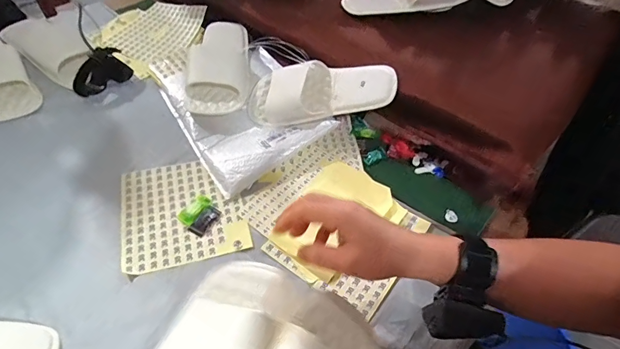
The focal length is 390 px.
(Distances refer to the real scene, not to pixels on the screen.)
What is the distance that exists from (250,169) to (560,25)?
0.650 metres

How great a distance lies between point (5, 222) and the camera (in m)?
0.503

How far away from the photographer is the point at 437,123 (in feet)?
1.865

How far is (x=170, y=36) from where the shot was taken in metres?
0.790

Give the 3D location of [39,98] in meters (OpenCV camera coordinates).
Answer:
(-0.449, -0.127, 0.652)

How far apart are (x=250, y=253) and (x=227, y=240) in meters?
0.036

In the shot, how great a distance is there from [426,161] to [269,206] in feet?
0.834

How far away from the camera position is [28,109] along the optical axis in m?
0.629

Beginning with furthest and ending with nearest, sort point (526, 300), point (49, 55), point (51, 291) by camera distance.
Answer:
point (49, 55) → point (51, 291) → point (526, 300)

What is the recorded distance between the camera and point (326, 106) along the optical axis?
609mm

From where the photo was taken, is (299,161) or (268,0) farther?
(268,0)

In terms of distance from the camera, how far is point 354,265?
1.164 feet

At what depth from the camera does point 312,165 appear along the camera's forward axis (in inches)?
23.19

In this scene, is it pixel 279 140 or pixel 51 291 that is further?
pixel 279 140

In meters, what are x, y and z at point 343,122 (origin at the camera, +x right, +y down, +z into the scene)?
(0.056, -0.086, 0.650)

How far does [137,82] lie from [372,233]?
0.546 m

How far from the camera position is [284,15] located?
0.690 metres

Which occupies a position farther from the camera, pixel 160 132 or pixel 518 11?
pixel 518 11

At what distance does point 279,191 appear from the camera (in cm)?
56.0

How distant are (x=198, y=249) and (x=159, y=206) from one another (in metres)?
0.091

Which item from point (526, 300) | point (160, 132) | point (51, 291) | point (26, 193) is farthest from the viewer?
point (160, 132)

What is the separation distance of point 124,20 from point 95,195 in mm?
469

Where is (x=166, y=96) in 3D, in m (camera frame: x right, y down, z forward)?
(-0.244, -0.133, 0.670)
